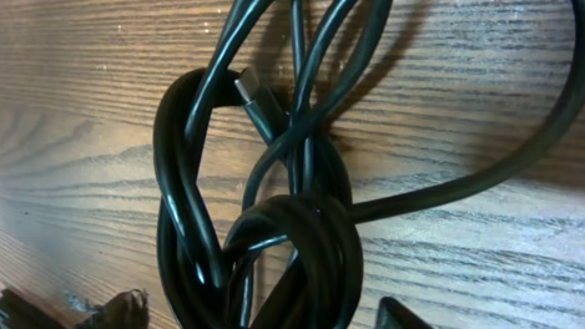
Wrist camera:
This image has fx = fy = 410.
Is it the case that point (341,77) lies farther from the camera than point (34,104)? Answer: no
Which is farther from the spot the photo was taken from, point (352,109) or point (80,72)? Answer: point (80,72)
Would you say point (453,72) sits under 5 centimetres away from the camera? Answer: no
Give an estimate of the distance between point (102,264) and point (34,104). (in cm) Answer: about 11.2 centimetres
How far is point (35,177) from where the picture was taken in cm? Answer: about 27.0 centimetres
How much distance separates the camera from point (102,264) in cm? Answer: about 26.2 centimetres
